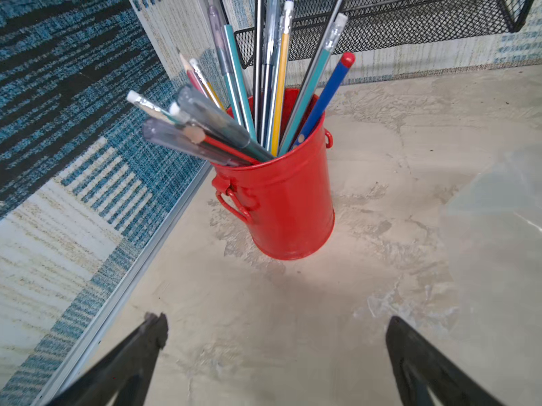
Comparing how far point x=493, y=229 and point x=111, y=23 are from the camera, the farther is point x=111, y=23.
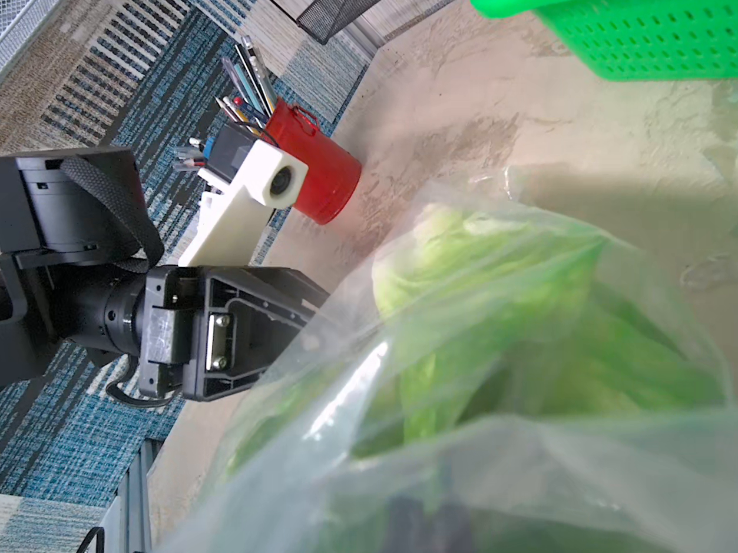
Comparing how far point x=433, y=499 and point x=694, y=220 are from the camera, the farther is point x=694, y=220.
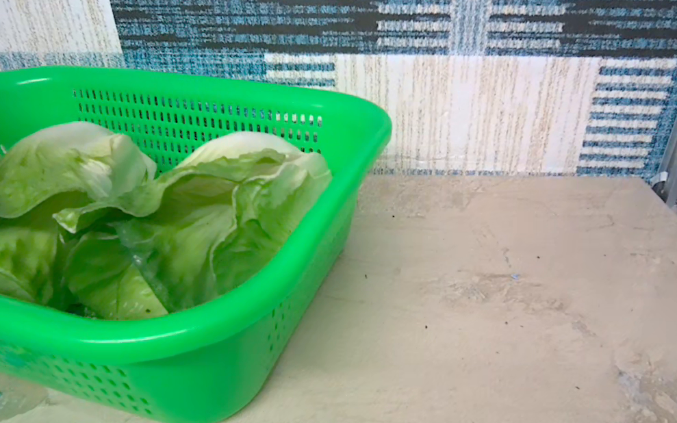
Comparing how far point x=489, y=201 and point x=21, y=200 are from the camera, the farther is point x=489, y=201.
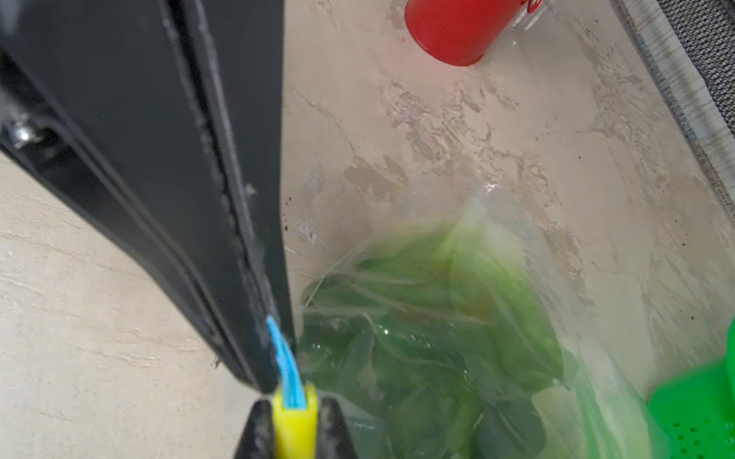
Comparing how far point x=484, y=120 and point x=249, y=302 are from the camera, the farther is point x=484, y=120.
